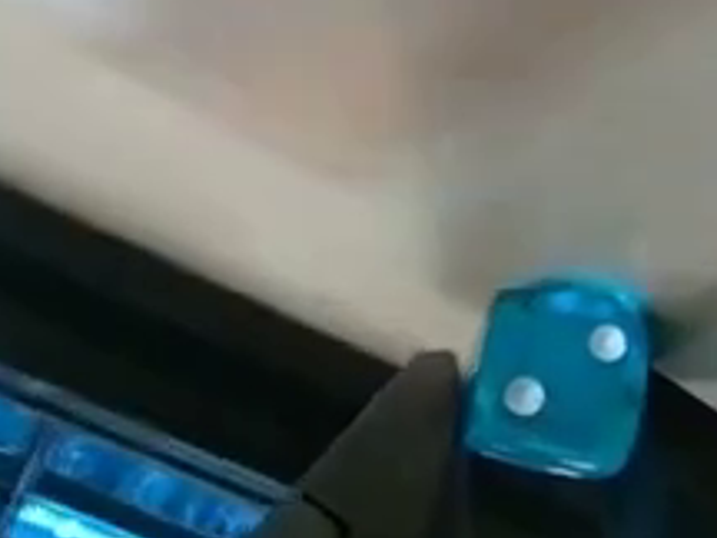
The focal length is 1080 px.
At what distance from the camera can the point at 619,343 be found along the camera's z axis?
0.093m

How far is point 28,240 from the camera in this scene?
136 millimetres

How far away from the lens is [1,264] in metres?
0.137

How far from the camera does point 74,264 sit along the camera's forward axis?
0.136 metres

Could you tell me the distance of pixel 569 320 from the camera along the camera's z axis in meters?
0.095

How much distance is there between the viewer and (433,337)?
12.3 centimetres

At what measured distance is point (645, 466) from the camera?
3.25 inches
